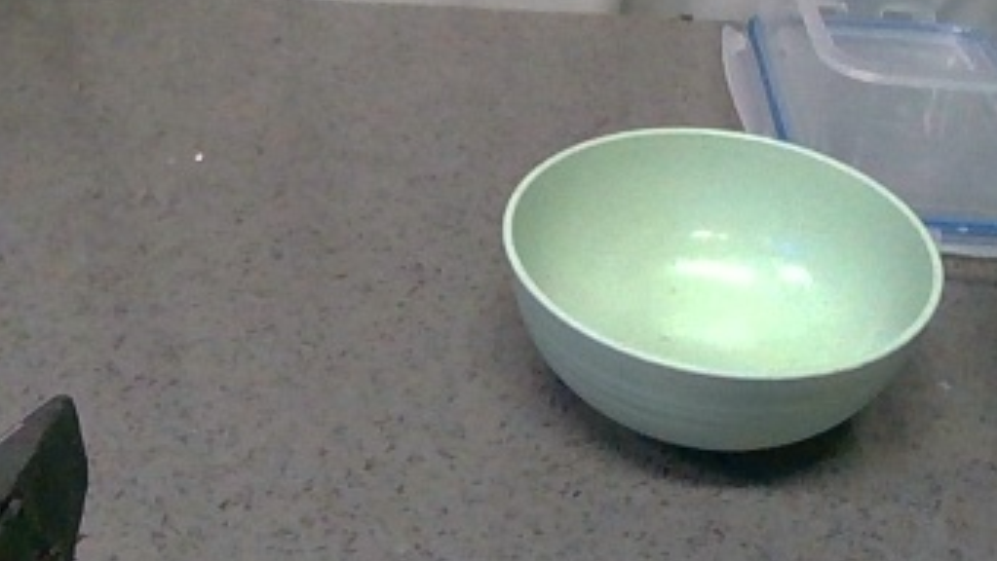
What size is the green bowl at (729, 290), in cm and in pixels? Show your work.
Physical size ≈ 12.6 cm
Edges: (518, 289), (939, 289)
Size in the image = 939 − 518 = 421 px
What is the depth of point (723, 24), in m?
0.657
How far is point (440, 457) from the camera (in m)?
0.367
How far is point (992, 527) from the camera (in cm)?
34.5
